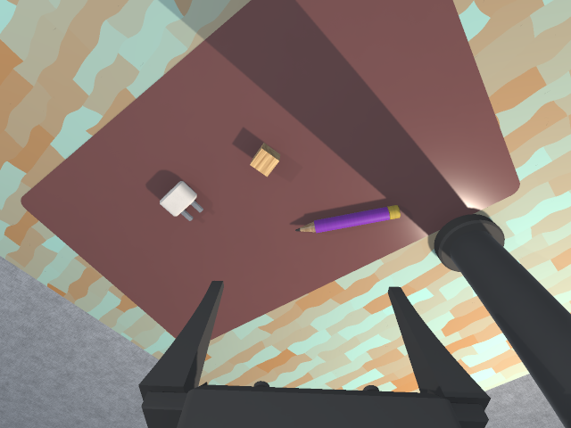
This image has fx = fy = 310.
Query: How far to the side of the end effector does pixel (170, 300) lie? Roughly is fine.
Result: left by 9 inches
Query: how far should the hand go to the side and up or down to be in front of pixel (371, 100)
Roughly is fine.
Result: right by 3 inches; up by 2 inches
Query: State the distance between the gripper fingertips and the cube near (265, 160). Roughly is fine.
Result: 10 inches
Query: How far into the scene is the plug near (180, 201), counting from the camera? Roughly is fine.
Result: 17 inches
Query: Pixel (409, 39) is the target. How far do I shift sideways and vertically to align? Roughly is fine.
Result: right by 5 inches; up by 5 inches
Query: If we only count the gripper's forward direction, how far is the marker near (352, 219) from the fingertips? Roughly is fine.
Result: 10 inches
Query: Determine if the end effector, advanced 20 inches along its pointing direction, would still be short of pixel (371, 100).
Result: no
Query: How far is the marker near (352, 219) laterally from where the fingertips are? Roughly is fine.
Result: right by 3 inches
